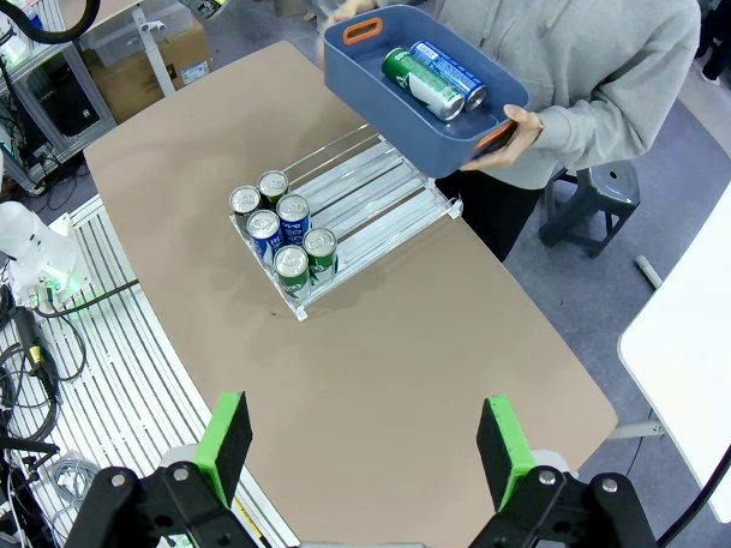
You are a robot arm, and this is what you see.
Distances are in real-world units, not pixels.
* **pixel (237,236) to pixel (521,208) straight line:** 67.2 centimeters
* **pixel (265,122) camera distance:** 90.9 centimeters
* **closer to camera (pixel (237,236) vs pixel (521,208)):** pixel (237,236)
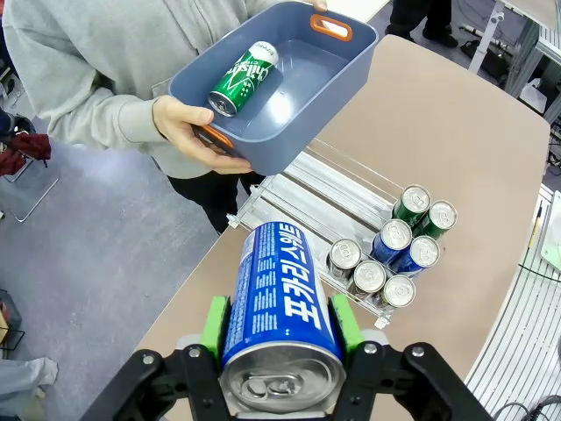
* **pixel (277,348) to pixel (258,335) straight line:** 0.9 centimeters
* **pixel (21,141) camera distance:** 153.1 centimeters
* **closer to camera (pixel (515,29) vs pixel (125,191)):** pixel (125,191)
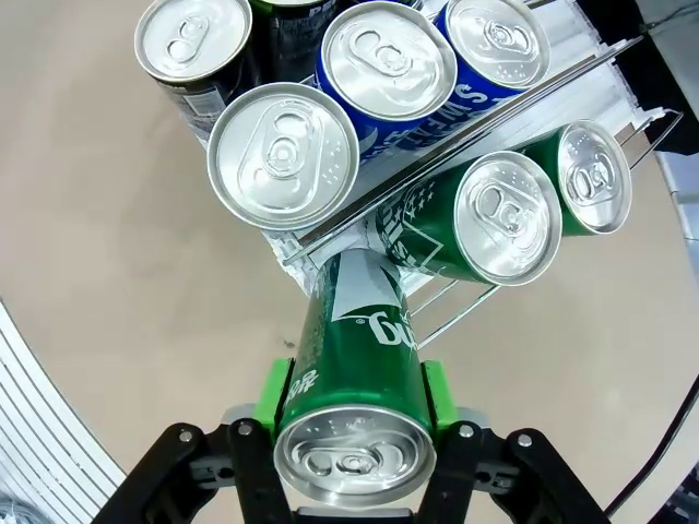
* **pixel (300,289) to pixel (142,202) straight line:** 13.2 centimeters
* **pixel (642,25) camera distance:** 23.1 centimeters
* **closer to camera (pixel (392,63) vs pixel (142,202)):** pixel (392,63)
